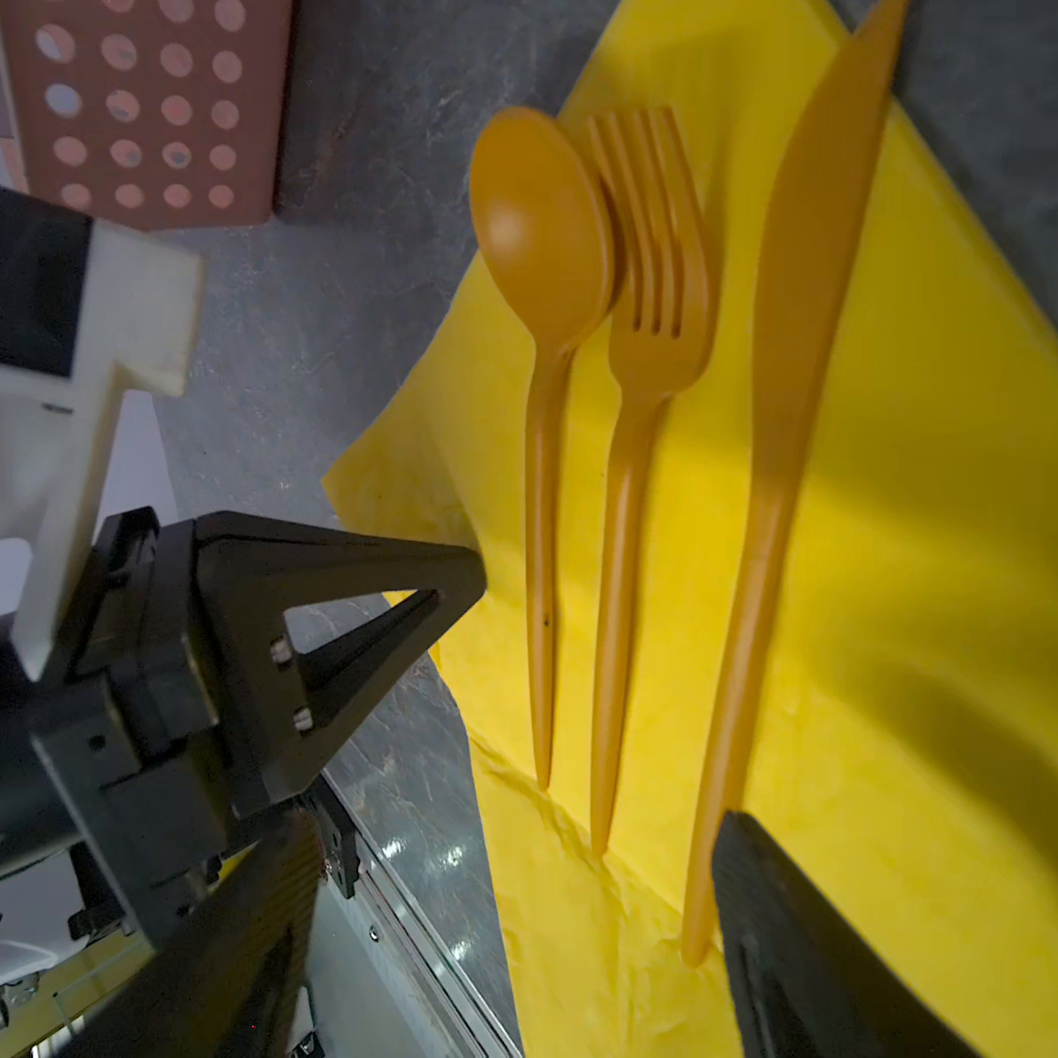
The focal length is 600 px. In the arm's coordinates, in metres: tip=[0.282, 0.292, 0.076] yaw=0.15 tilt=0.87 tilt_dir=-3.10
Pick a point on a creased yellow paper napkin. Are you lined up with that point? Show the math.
Creased yellow paper napkin: at (989, 590)
Where the gripper would land if lowered vertically: (712, 683)
Error right in the picture: about 0.040 m
Error up in the picture: about 0.037 m
Picture right, in the arm's axes = (cos(yaw), sin(yaw)) = (cos(0.15), sin(0.15)) = (0.989, 0.149)
Picture up, in the arm's axes = (-sin(yaw), cos(yaw)) = (-0.149, 0.989)
Move = error right * picture right + error up * picture up = 0.040 * (0.989, 0.149) + 0.037 * (-0.149, 0.989) = (0.034, 0.043) m
New position = tip + move = (0.282, 0.292) + (0.034, 0.043) = (0.316, 0.335) m
Distance to move = sqrt(0.034^2 + 0.043^2) = 0.055 m
Lined up (within 0.02 m)? 0.055 >= 0.02, so no
